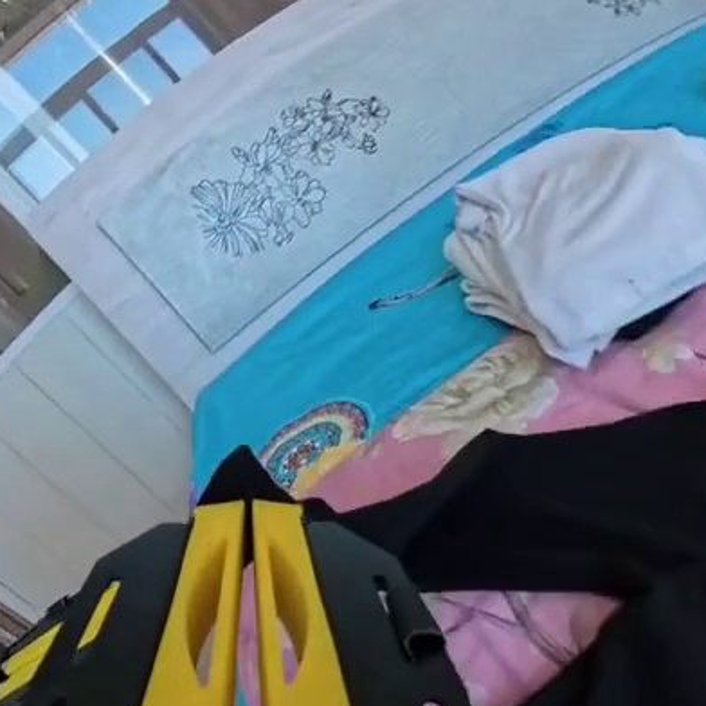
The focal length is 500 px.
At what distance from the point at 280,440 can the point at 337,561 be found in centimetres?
59.3

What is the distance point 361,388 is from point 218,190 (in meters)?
0.497

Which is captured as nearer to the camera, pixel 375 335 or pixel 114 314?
pixel 375 335

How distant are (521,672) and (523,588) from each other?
0.057 metres

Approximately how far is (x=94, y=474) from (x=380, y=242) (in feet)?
2.787

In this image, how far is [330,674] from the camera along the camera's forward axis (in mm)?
66

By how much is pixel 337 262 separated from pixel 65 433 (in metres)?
0.730

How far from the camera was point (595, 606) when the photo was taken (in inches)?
10.41

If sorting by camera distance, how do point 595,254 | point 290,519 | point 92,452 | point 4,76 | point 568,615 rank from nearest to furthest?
point 290,519 → point 568,615 → point 595,254 → point 4,76 → point 92,452

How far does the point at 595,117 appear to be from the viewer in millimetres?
944

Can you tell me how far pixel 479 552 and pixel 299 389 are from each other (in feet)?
1.516

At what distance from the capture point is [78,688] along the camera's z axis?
0.055m

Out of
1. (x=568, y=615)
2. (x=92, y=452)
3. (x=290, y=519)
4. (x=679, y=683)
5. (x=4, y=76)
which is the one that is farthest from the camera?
(x=92, y=452)

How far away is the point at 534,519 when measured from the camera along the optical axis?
327 millimetres

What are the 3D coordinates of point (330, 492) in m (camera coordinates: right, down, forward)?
(-0.021, 0.139, 0.499)

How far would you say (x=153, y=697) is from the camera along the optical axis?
0.185ft

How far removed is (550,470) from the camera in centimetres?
35.6

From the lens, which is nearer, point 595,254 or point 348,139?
point 595,254

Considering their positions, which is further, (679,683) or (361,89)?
(361,89)

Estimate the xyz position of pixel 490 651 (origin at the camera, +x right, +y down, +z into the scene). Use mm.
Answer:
(94, 176, 274)

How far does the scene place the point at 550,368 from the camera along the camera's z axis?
48.1 centimetres

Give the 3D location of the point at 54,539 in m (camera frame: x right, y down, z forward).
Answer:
(-0.780, 0.458, 1.098)

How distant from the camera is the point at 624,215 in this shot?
419 mm
